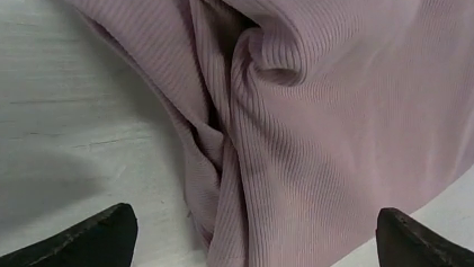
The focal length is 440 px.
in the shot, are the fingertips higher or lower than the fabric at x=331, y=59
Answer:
Lower.
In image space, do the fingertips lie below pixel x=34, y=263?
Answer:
No.
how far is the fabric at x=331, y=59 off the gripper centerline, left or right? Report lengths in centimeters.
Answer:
Right by 2.4 cm.
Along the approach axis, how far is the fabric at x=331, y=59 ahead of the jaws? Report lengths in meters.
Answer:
~0.029 m.
